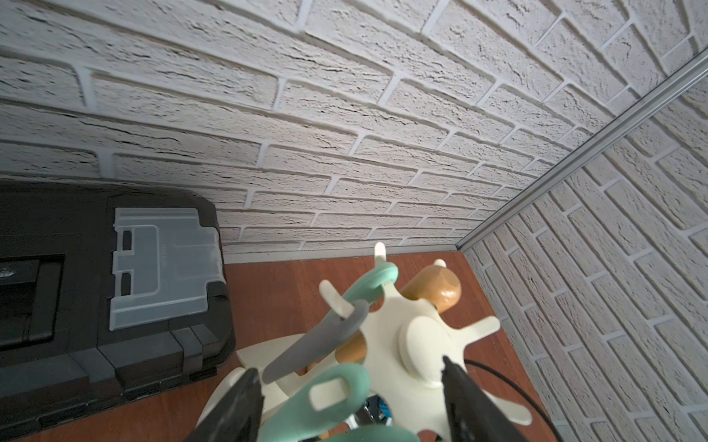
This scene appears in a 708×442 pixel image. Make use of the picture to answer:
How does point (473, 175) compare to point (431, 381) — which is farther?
point (473, 175)

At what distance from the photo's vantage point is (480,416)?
67 mm

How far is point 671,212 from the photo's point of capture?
523 mm

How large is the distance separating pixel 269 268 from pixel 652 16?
71.9 centimetres

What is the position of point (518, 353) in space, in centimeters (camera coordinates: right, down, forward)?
(47.1, 35.5, 76.0)

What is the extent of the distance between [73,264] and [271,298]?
0.292m

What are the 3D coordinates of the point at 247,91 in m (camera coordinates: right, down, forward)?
(-0.120, -0.137, 0.305)

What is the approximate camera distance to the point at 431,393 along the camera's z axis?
0.110 m

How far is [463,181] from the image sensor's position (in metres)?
0.608

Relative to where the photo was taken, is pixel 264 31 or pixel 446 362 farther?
pixel 264 31

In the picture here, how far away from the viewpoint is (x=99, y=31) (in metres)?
0.229

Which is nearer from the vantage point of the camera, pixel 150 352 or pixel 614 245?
pixel 150 352

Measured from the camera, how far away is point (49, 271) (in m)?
0.249

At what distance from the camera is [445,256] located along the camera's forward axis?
2.661 feet

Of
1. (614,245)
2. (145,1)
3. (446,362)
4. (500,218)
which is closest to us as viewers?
(446,362)

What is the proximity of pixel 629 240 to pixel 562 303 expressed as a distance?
0.198 meters

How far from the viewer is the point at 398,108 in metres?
0.385

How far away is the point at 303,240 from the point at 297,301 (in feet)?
0.411

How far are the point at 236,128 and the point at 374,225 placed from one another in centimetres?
38.2

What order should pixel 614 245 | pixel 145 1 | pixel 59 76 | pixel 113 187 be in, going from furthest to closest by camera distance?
pixel 614 245
pixel 113 187
pixel 59 76
pixel 145 1

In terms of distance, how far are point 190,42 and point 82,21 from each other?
7.6 cm

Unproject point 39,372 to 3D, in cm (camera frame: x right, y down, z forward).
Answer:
(-25.5, 11.5, 21.7)

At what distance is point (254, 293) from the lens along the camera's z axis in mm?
500
